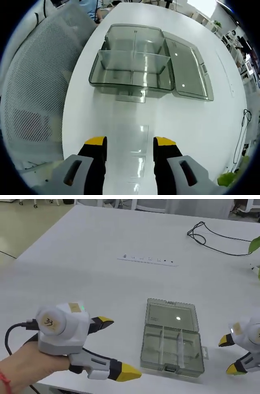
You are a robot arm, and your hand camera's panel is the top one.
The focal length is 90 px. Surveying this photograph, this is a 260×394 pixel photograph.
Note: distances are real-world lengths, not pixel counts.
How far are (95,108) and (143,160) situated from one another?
121 millimetres

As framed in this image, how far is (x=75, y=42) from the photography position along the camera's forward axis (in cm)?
16.8

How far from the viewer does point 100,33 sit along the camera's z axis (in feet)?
0.630

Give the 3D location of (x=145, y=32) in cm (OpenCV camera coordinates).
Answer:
(3.5, -15.6, 15.3)

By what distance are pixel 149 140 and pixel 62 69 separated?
24.3 centimetres

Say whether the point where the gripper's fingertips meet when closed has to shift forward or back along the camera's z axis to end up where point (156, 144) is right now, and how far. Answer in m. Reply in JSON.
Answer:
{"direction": "back", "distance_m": 0.042}

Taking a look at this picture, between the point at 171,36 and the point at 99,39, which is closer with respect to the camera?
the point at 171,36

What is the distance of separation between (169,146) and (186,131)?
0.086 metres

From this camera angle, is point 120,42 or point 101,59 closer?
point 101,59

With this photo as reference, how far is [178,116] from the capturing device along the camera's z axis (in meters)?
0.138

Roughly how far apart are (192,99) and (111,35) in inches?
8.75

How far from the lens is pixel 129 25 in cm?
14.1

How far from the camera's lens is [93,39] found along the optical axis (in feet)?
0.602

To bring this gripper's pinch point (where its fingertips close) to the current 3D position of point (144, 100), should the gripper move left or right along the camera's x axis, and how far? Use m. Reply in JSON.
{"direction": "right", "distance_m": 0.020}

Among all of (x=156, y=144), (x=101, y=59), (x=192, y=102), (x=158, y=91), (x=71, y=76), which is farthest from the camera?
(x=71, y=76)

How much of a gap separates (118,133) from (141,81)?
3.86 inches

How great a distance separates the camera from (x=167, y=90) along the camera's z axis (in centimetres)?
10.0

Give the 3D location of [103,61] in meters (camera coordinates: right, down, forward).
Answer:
(-0.046, -0.064, 0.131)

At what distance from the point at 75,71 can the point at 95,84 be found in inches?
4.22

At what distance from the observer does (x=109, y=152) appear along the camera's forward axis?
0.120 metres

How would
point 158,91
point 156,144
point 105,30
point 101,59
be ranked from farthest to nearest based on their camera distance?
point 105,30
point 101,59
point 158,91
point 156,144

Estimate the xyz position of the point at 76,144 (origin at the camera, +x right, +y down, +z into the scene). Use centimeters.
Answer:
(-9.8, 8.2, 12.0)

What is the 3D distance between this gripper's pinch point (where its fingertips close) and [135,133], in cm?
0.8

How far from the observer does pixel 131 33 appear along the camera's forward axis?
0.527ft

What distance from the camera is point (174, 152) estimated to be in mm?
65

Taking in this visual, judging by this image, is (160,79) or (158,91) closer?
(158,91)

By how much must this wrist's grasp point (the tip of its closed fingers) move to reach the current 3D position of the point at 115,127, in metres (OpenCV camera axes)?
(-0.027, -0.015, 0.006)
